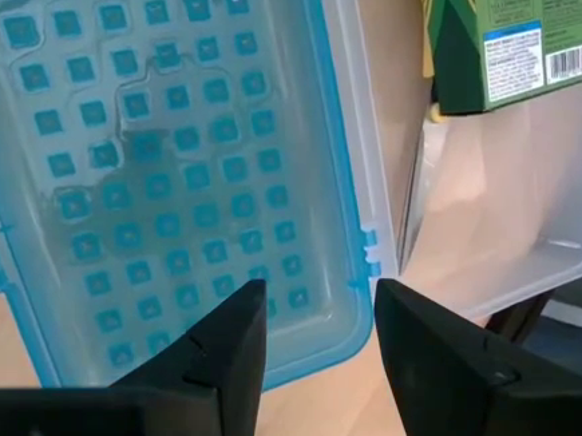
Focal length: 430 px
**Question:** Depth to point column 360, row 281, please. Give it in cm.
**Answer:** 22.3

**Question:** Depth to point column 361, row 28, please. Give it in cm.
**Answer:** 20.7

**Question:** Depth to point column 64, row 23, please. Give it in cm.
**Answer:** 16.7

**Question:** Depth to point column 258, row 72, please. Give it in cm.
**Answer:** 19.4

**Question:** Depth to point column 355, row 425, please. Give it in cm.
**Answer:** 24.2

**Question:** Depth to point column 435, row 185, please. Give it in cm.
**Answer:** 23.5

